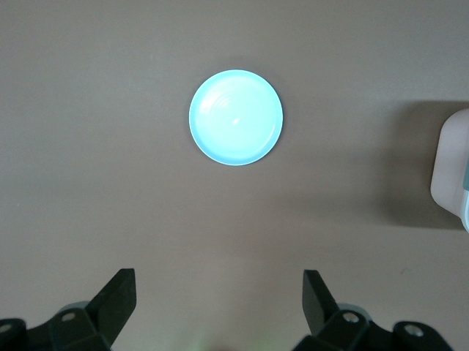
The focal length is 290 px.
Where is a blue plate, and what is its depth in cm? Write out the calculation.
Location: (235, 112)
Opposite edges: (235, 70), (235, 164)
Size in pixels = 164 - 70 = 94 px
Real size ≈ 18.4 cm
Distance from the camera = focal length × real size / size in pixels = 290 × 18.4 / 94 = 56.8 cm
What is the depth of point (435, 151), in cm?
55.9
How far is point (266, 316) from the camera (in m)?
0.66
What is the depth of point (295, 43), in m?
0.54
